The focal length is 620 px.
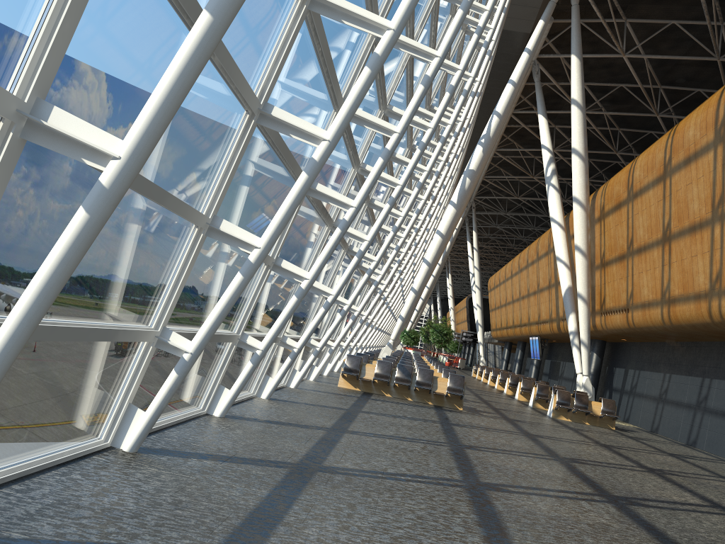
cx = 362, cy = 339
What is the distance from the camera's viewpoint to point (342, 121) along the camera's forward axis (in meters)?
5.52

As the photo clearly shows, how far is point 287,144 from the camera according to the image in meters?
7.00

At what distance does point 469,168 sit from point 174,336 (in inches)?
724

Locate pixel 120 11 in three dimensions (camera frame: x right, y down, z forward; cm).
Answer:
(-131, -178, 338)

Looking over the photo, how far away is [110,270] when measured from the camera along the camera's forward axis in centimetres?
449

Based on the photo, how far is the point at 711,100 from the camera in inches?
541

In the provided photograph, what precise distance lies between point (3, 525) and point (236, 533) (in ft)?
4.41

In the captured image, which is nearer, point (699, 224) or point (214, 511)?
point (214, 511)

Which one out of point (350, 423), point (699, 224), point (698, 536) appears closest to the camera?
point (698, 536)

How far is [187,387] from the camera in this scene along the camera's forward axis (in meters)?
7.45

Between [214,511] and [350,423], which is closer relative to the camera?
[214,511]

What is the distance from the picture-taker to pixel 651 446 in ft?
50.8

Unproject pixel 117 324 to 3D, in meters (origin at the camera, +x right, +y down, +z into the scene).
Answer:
(-1.95, -0.13, 4.98)

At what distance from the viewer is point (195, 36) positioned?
2.85 metres

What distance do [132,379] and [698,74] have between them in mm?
35813

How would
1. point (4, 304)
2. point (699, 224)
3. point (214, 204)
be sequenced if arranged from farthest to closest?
point (699, 224), point (214, 204), point (4, 304)

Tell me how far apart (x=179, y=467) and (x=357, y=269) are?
12.5 m

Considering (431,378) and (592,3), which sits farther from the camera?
(592,3)

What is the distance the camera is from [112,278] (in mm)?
4580

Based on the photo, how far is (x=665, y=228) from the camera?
16276 millimetres

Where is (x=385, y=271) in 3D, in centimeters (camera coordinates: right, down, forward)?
(60, -178, 1630)

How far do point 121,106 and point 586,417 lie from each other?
17.6 metres

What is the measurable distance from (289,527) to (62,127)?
9.45 feet
